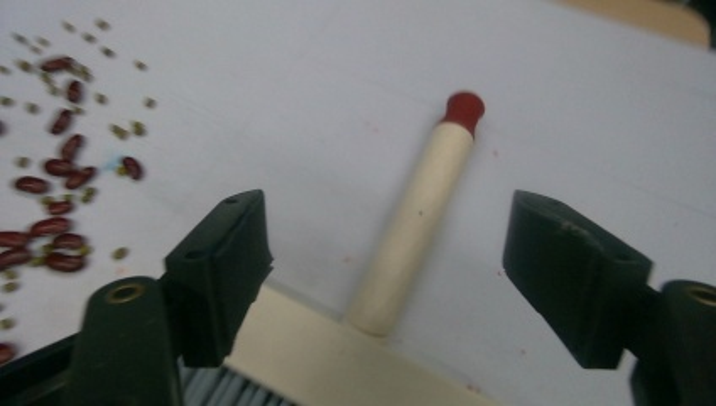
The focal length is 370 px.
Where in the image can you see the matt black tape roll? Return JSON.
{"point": null}
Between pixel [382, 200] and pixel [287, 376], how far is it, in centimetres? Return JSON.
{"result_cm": 9.3}
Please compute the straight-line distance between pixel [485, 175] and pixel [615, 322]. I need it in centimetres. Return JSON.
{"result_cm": 14.3}
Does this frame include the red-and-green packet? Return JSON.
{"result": false}
